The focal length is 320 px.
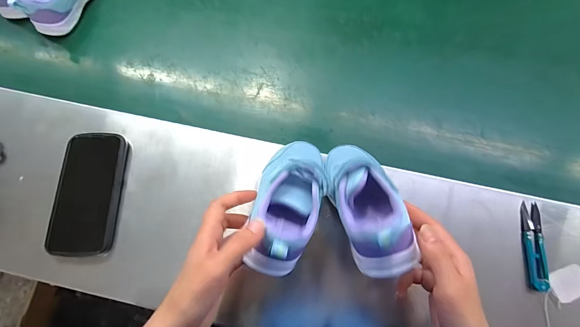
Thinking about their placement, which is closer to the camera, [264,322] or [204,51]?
[264,322]

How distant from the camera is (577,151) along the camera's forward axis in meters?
0.459

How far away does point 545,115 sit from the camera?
48.6 cm

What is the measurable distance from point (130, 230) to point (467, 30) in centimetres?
60.7

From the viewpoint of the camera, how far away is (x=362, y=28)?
53.3 centimetres

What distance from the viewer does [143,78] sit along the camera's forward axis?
1.668ft

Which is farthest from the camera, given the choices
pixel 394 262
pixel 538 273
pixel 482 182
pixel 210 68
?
pixel 210 68

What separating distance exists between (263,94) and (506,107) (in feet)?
1.231

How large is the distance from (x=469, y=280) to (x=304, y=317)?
245 millimetres

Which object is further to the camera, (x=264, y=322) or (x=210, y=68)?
(x=210, y=68)

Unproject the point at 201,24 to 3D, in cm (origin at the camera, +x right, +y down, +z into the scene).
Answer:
(-15.1, -23.6, 53.9)

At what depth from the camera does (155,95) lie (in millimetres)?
504

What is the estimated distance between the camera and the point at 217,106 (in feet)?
1.615

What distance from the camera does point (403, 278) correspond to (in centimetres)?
34.2

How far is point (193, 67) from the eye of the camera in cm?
51.4

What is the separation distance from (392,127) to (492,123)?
15.3 cm

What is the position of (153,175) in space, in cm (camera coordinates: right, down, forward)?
(-18.8, 1.7, 43.9)

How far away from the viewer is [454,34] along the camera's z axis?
522mm

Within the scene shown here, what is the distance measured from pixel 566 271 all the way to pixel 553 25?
399 millimetres

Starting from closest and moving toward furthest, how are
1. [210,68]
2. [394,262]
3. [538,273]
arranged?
[394,262], [538,273], [210,68]

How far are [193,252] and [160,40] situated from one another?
406 millimetres

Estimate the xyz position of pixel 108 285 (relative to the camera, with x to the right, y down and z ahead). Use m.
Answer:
(-0.228, 0.153, 0.402)

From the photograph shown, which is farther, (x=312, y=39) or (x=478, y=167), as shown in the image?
(x=312, y=39)
